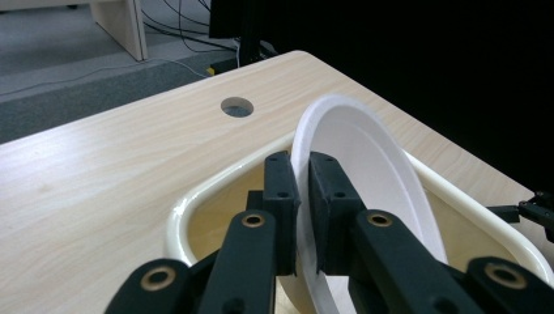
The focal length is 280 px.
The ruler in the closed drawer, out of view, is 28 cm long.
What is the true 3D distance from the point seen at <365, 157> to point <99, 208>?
254 mm

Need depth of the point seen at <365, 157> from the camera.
203 mm

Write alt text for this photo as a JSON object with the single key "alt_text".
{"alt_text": "A black gripper holds a pale round dish over a cream-coloured tub on a light wooden desk."}

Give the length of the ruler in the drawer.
28 cm

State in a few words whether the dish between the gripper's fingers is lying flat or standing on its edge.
standing on its edge

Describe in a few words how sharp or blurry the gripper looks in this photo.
fairly sharp, slightly soft

